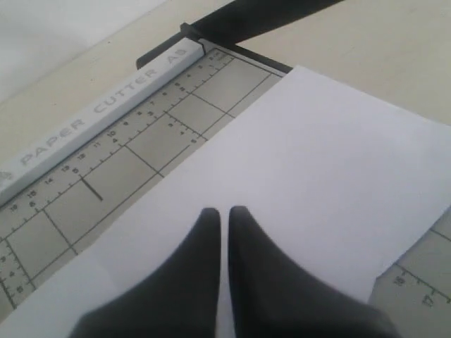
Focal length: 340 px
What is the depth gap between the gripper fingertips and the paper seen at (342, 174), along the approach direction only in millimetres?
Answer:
Around 35 millimeters.
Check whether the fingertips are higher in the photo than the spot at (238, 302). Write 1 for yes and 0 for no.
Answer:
1.
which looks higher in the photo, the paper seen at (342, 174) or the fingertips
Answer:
The paper seen at (342, 174).
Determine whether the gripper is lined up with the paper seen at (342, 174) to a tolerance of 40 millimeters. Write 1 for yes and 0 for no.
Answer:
0
